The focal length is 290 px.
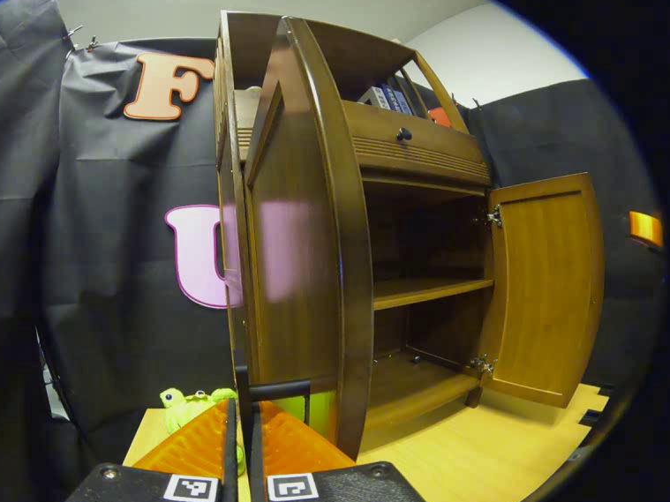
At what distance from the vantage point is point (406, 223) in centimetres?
90.8

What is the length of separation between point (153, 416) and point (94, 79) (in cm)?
113.4

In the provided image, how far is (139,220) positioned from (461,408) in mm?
1002

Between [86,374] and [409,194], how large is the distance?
0.832m

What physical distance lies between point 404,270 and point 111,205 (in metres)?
0.883

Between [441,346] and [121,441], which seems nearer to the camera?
[121,441]

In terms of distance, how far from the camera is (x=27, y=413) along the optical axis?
0.588 feet

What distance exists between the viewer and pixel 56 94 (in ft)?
1.066

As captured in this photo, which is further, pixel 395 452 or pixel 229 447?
pixel 395 452

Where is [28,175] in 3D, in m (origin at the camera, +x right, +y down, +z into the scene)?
(-0.529, -0.186, 0.264)

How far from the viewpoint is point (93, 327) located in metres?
0.415

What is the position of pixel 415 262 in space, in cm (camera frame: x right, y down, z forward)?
(26.2, 3.7, 88.4)

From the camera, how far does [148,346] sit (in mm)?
563

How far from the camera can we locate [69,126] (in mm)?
388

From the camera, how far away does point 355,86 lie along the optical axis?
85.2cm

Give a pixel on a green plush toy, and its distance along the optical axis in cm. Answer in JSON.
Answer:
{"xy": [186, 405], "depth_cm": 36.3}

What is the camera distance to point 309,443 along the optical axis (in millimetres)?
82

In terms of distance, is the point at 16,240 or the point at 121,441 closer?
the point at 16,240
